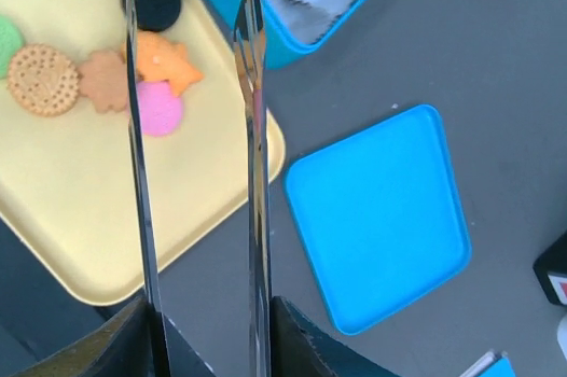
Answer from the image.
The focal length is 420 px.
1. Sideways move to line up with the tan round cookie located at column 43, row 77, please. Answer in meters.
0.122 meters to the left
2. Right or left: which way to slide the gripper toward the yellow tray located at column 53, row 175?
left
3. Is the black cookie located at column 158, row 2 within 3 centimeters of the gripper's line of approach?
no
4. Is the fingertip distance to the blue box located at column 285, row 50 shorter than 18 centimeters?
no
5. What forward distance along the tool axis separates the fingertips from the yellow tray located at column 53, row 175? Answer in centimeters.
17.0 centimeters
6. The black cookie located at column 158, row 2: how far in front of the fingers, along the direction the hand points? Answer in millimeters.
266 millimeters
